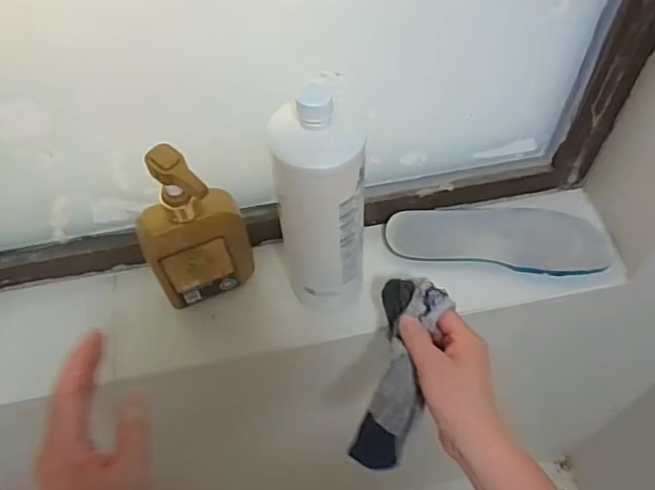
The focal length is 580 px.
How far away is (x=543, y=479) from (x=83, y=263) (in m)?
0.491

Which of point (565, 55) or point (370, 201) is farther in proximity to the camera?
point (370, 201)

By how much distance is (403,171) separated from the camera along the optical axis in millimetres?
616

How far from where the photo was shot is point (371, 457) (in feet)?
1.680

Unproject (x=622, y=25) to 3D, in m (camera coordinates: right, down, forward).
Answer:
(0.254, -0.189, 0.499)

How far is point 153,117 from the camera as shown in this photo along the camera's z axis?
1.724ft

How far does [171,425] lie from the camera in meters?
1.307

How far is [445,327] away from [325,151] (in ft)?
0.660

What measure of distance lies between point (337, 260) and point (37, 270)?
1.097 feet

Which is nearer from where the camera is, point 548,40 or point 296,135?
point 296,135

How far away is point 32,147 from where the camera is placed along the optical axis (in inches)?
20.07

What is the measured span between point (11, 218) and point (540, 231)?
0.554 metres

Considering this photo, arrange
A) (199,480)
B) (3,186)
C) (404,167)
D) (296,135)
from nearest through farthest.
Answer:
1. (296,135)
2. (3,186)
3. (404,167)
4. (199,480)

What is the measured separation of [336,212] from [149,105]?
0.674ft

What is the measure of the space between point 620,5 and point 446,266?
0.293 m

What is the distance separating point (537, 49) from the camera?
518 millimetres

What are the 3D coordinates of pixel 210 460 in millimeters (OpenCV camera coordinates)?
(-269, 498, 1337)

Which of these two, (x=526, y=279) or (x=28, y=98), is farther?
(x=526, y=279)

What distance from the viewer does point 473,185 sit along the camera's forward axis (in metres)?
0.654

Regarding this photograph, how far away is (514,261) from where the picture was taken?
2.102 feet

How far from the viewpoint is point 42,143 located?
20.07 inches

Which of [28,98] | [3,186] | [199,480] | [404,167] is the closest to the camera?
[28,98]

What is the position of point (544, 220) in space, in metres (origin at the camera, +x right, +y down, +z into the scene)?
(0.244, -0.028, 0.652)
